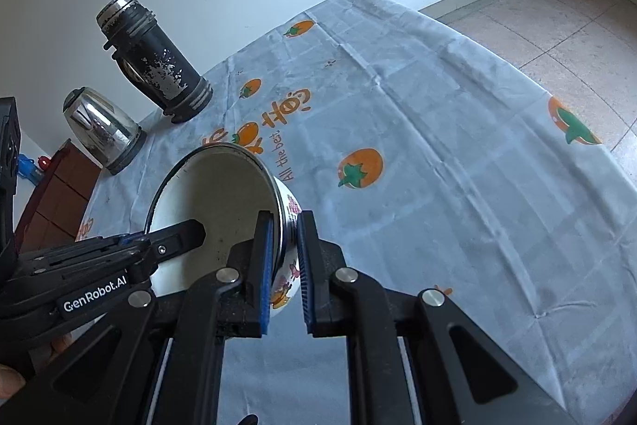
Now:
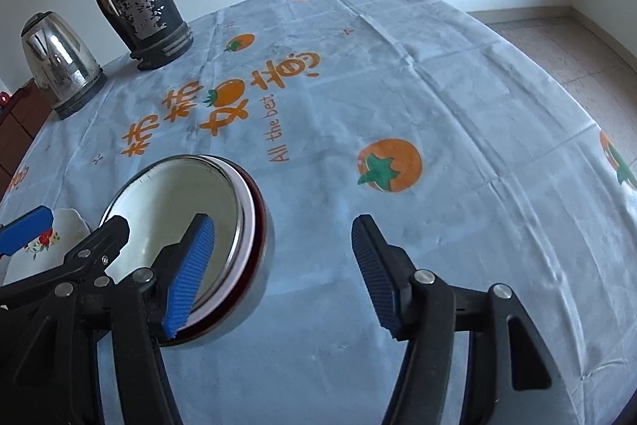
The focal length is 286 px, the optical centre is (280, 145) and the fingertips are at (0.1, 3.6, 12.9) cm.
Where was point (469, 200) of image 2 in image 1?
[418, 184]
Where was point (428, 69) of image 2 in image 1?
[392, 84]
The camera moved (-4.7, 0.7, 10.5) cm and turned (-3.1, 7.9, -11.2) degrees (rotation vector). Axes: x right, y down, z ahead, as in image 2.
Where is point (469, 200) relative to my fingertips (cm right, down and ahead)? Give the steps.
Match in image 1: (418, 184)
Lens distortion: too large to triangulate
Depth ≈ 17.2 cm
Right of the camera ≈ 13.8 cm
Down from the camera ≈ 4.0 cm
Offset = (right, down, depth) − fingertips = (13.8, 4.0, 17.2) − (0.1, 3.6, 12.9) = (13.7, 0.4, 4.3) cm
Between the fingers? no
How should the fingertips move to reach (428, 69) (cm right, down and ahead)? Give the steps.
Match in image 1: (392, 84)
Lens distortion: too large to triangulate
Depth ≈ 28.1 cm
Right of the camera ≈ 16.5 cm
Down from the camera ≈ -8.4 cm
Offset = (right, down, depth) − fingertips = (16.5, -8.4, 28.1) − (0.1, 3.6, 12.9) = (16.4, -12.0, 15.2) cm
Between the fingers? no
